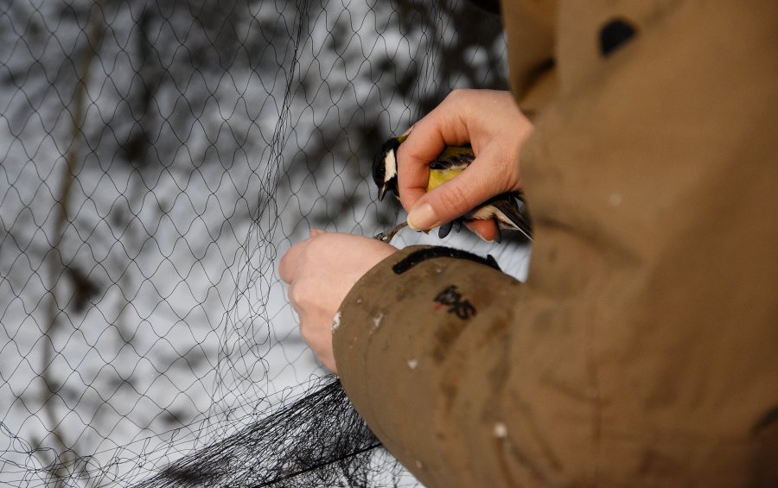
The z-distance from the camera to the great tit is 0.742 metres.
